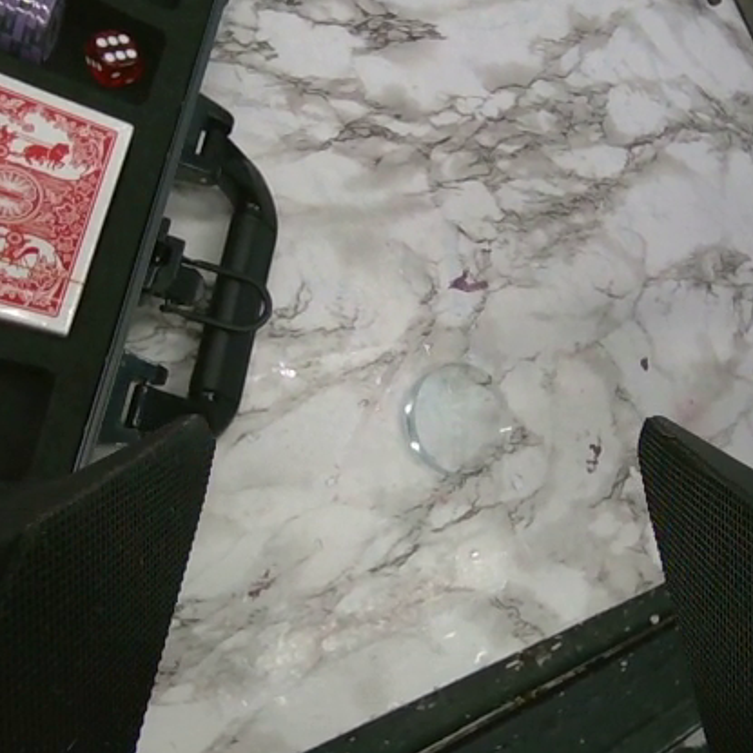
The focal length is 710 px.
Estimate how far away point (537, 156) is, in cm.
48.5
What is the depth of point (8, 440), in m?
0.251
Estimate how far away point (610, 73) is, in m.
0.550
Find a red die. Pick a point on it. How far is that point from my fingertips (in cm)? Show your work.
Where the fingertips would meet: at (423, 433), depth ≈ 14.9 cm
Red die: at (113, 53), depth ≈ 29.8 cm
Forward = object depth - fingertip depth = 29.8 - 14.9 = 14.9 cm
Right of the fingertips ≈ -13.8 cm
Down from the fingertips ≈ -14.1 cm
Straight-line distance = √(forward² + right² + down²) = √(14.9² + (-13.8)² + (-14.1)²) = 24.7 cm
